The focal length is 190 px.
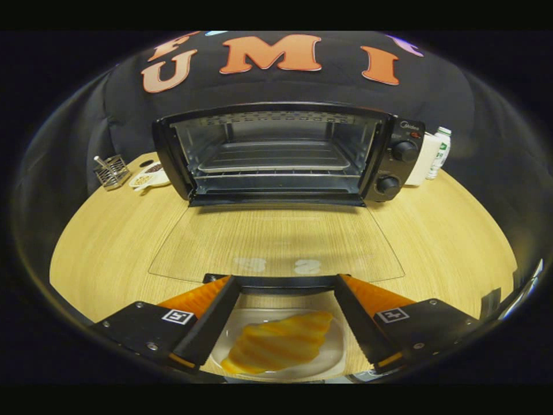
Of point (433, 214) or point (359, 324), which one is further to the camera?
point (433, 214)

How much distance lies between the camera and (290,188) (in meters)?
0.315

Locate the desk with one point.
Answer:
[103,236]

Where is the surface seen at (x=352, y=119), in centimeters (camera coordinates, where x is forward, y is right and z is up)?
(20.1, 9.4, 13.0)

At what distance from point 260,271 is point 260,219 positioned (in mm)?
107

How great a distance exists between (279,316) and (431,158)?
1.494 ft

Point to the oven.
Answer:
(288,154)

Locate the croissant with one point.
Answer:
(277, 342)

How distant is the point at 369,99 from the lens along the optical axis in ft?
2.018

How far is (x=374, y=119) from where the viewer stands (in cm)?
19.1

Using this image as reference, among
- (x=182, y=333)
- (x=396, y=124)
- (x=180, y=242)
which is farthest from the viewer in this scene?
(x=180, y=242)

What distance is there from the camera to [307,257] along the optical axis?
0.806ft

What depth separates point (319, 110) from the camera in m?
0.198

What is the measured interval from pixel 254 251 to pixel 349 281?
0.153 m

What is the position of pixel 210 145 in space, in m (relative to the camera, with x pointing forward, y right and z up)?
(0.361, -0.139, 0.150)

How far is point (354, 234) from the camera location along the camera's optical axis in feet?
0.898

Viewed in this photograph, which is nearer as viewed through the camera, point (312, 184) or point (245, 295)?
point (245, 295)

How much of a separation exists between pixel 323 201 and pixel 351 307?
0.691ft

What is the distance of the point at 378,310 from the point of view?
0.268 ft

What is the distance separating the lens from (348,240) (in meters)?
0.264
